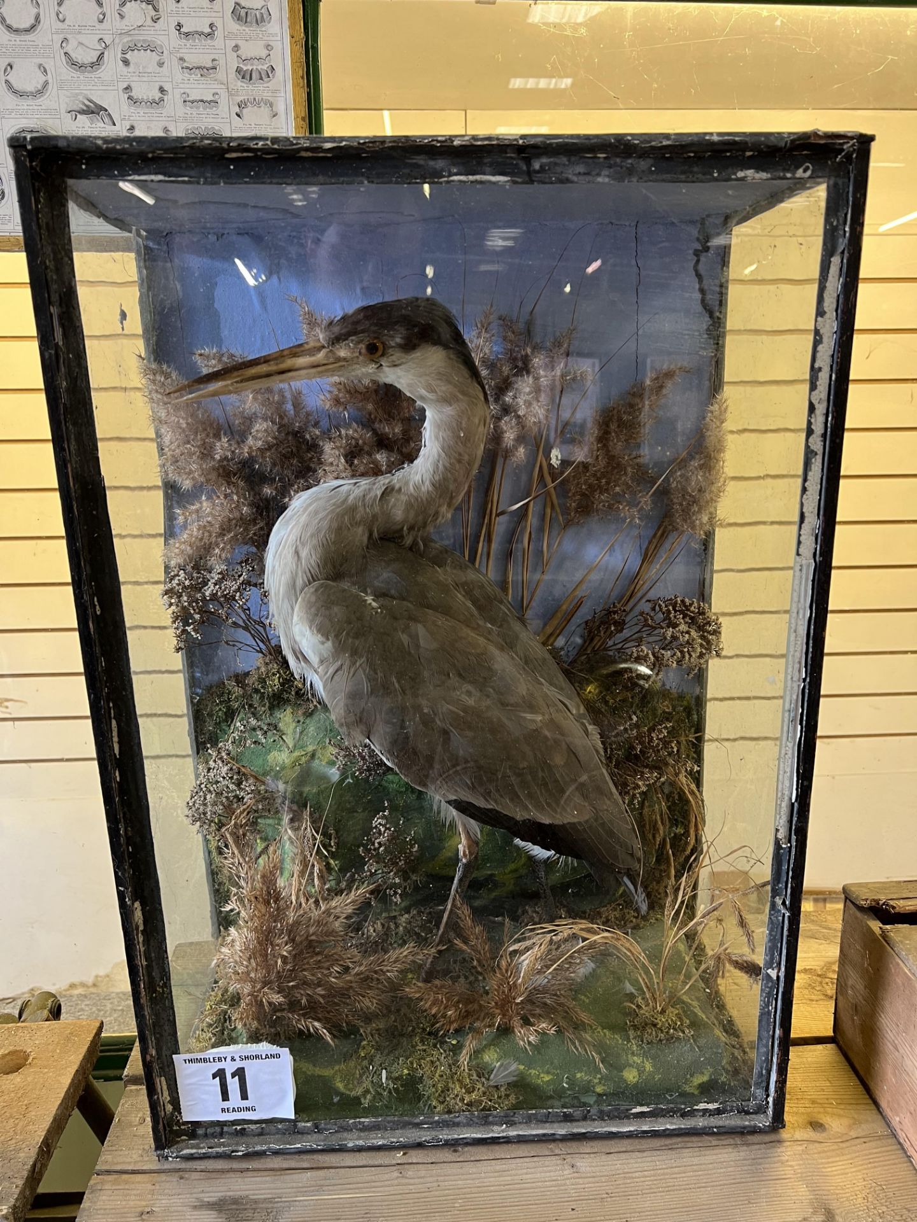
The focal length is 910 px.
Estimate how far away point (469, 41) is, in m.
1.071
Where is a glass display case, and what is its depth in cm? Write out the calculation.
Location: (453, 609)
Endpoints: (416, 139), (489, 1137)
Apparent size = sqrt((489 - 416)^2 + (1137 - 139)^2) = 1001 px
True size ≈ 86.9 cm
Depth = focal length * true size / apparent size = 910 * 86.9 / 1001 = 79.0 cm
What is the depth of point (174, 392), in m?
0.755
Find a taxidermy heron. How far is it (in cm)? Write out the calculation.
Location: (432, 615)
Endpoints: (314, 341), (642, 908)
Apparent size = sqrt((642 - 314)^2 + (908 - 341)^2) = 655 px
True size ≈ 56.7 cm
Depth = focal length * true size / apparent size = 910 * 56.7 / 655 = 78.8 cm
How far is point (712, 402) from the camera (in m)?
0.773
